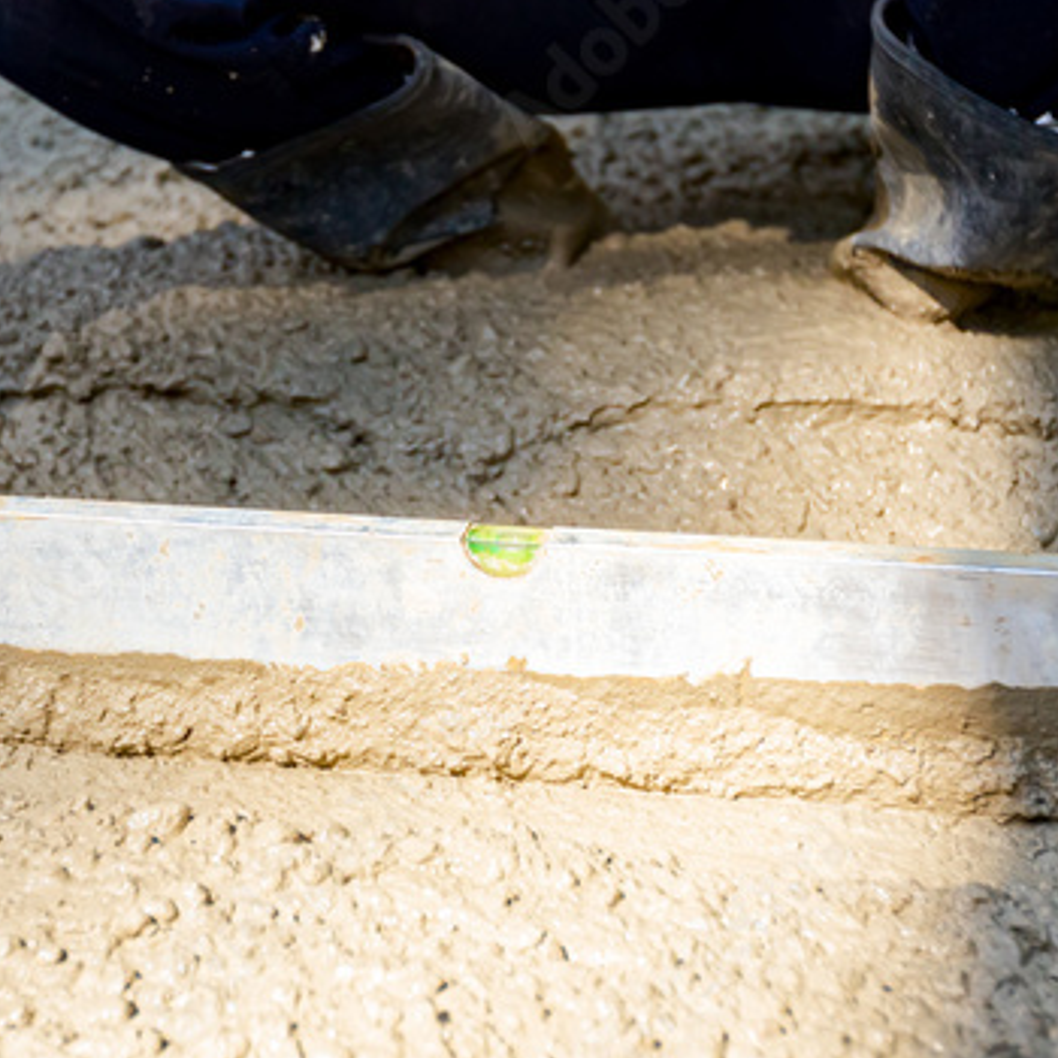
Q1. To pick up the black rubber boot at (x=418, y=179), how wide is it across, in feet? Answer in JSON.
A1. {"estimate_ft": 0.4}

